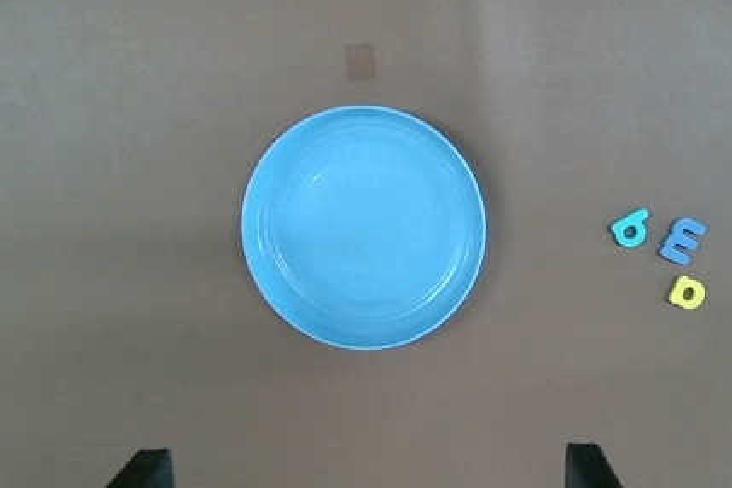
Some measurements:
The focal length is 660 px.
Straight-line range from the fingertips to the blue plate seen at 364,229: 0.389 metres.
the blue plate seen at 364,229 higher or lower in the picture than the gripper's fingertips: Higher.
